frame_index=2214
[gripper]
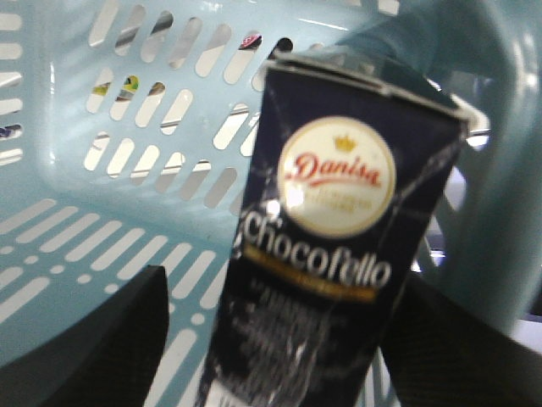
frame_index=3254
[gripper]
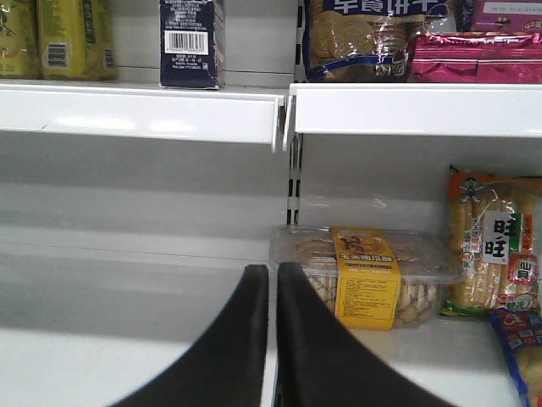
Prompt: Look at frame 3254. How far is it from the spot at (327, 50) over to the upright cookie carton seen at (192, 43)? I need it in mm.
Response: I'd say 236mm.

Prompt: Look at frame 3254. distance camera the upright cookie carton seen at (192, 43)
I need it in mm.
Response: Roughly 304mm from the viewpoint.

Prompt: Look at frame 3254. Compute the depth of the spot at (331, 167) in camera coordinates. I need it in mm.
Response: Estimated at 626mm.

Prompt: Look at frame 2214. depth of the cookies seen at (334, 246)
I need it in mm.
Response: The cookies seen at (334, 246) sits about 86mm away.

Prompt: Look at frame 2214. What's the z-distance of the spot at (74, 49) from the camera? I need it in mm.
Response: Roughly 257mm.

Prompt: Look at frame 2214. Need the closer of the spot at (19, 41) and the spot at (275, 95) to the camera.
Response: The spot at (275, 95) is nearer the lens.

